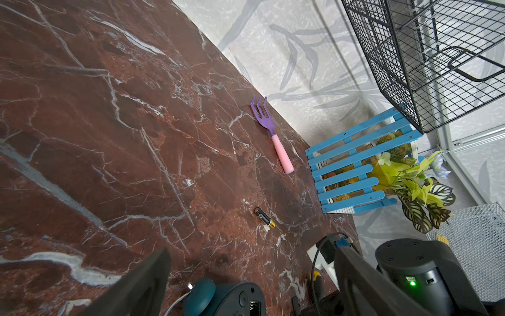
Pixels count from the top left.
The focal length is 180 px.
jaw tip to the battery at column 258, row 211 distance (centimetres) ... 23
the purple fork at column 260, row 110 distance (gripper tips) (centimetres) ... 43
